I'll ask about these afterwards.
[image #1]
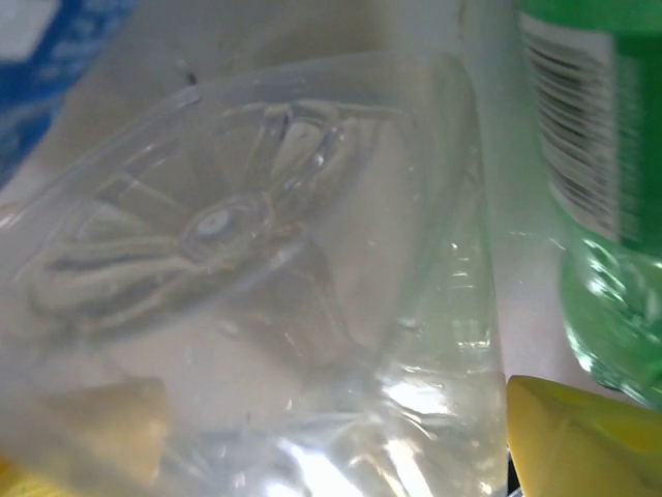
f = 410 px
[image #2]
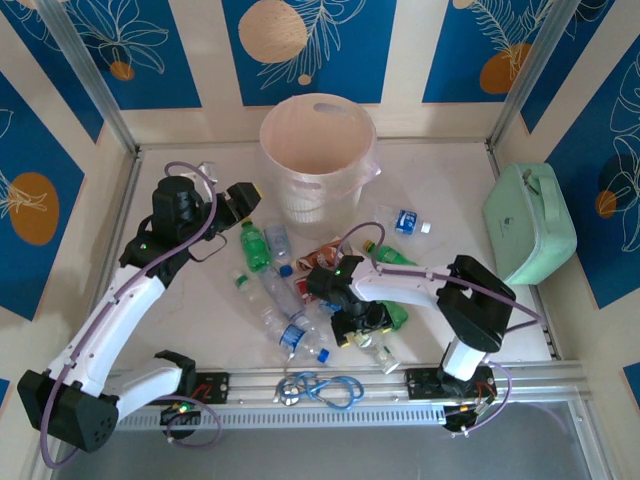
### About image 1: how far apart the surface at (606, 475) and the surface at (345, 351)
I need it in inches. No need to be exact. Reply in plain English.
That's roughly 4 inches.

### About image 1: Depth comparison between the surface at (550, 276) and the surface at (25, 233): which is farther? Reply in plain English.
The surface at (550, 276), I'd say.

